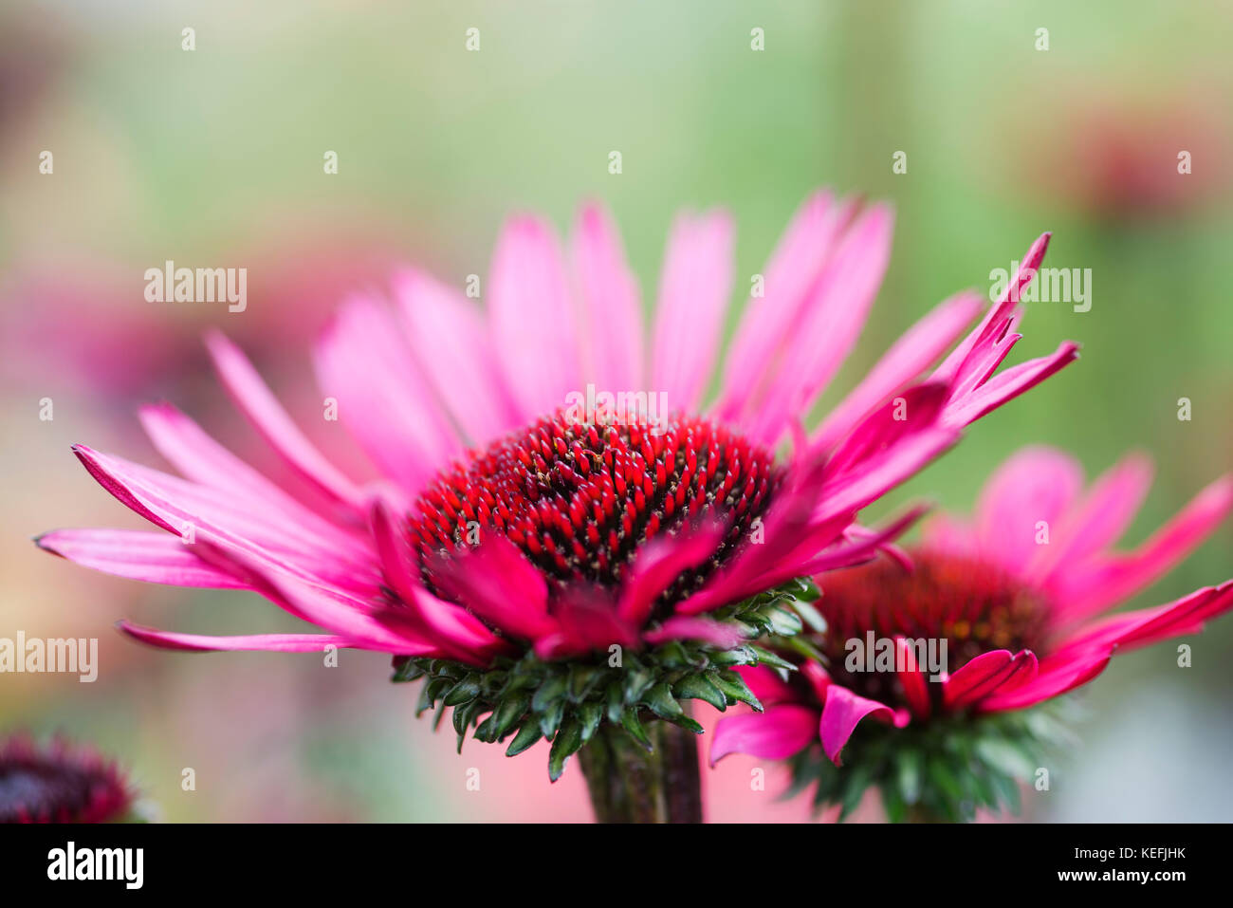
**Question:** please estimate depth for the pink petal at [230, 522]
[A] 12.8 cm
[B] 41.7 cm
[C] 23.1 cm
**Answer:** [A] 12.8 cm

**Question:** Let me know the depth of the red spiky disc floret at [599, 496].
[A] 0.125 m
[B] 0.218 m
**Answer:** [A] 0.125 m

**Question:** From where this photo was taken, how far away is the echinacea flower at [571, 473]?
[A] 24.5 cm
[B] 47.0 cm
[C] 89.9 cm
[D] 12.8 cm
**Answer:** [D] 12.8 cm

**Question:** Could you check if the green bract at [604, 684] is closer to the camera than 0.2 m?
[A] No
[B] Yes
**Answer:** [B] Yes

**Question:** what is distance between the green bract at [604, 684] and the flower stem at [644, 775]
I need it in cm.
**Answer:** 1.5 cm

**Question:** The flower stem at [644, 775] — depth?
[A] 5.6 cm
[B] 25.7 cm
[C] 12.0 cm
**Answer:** [C] 12.0 cm

